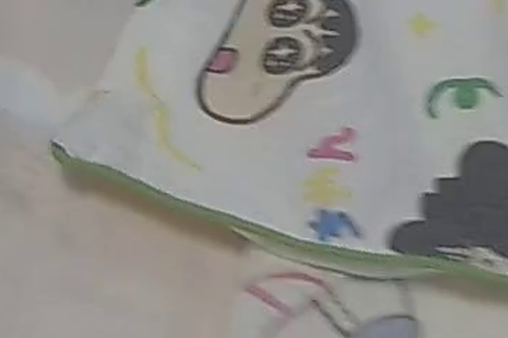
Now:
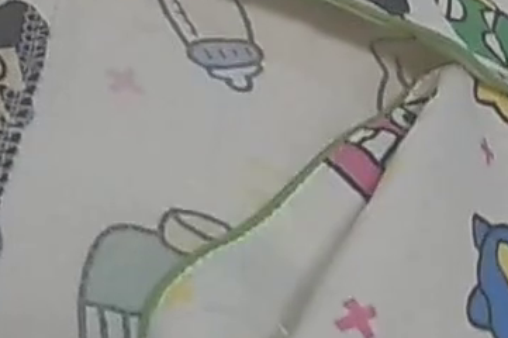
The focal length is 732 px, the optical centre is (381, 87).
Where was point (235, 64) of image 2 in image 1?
out of view
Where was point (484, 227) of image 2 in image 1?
out of view
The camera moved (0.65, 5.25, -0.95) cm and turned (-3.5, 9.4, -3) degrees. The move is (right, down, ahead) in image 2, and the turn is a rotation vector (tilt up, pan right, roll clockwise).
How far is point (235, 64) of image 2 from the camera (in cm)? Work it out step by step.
Same point in image 1: out of view, so can't triangulate
Estimated depth ≈ 17.1 cm
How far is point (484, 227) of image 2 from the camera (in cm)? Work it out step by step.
Same point in image 1: out of view, so can't triangulate
Estimated depth ≈ 17.7 cm
